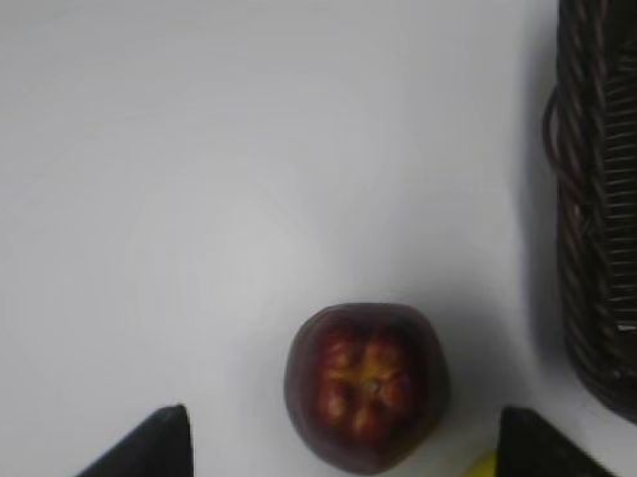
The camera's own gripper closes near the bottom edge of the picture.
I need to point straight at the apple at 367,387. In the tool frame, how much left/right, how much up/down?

1.0 cm right; 4.2 cm down

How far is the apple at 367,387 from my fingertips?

10.9 cm

